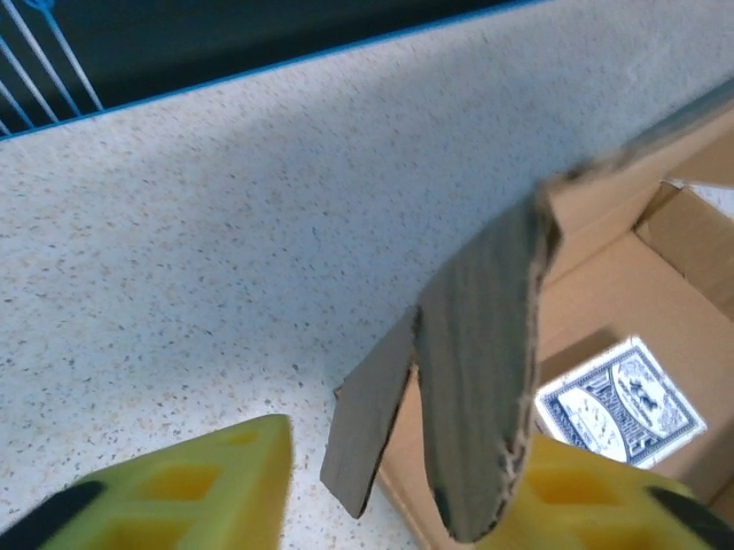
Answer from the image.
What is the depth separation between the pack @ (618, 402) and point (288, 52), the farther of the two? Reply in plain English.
Depth-wise, point (288, 52) exceeds the pack @ (618, 402) by 16.2 cm.
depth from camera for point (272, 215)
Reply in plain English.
Point (272, 215) has a depth from the camera of 33.6 cm.
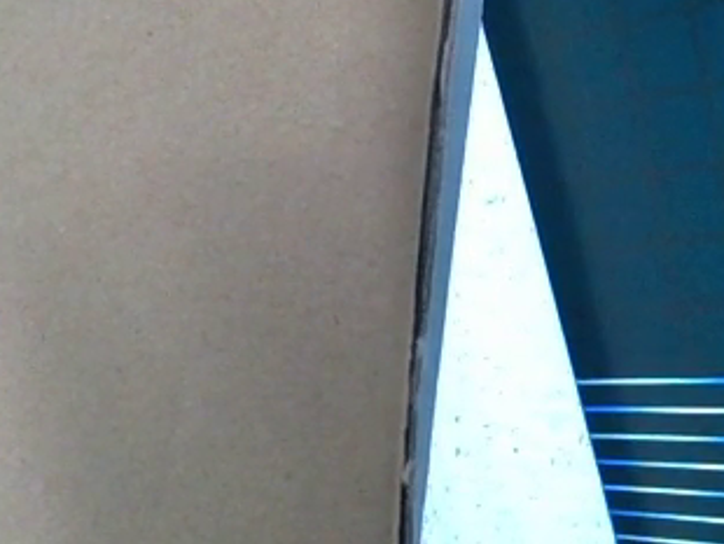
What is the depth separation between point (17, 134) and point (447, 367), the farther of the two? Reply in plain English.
Depth-wise, point (447, 367) exceeds point (17, 134) by 23.7 cm.
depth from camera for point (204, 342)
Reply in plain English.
Point (204, 342) has a depth from the camera of 13.5 cm.
